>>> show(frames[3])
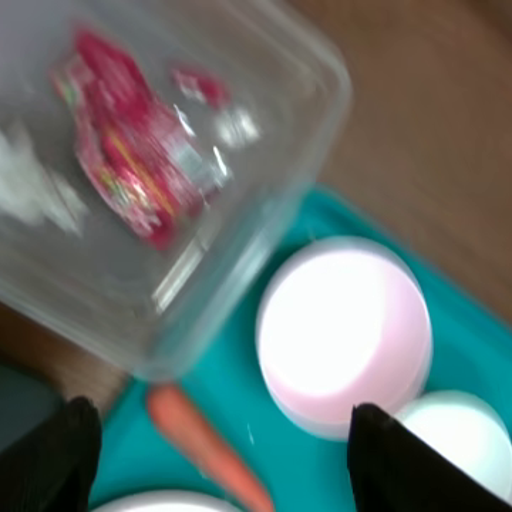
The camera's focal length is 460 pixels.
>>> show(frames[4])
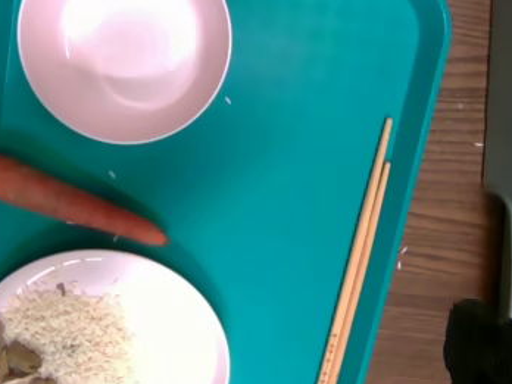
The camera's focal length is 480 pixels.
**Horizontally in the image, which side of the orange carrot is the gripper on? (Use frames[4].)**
Right

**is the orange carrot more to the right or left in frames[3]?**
Left

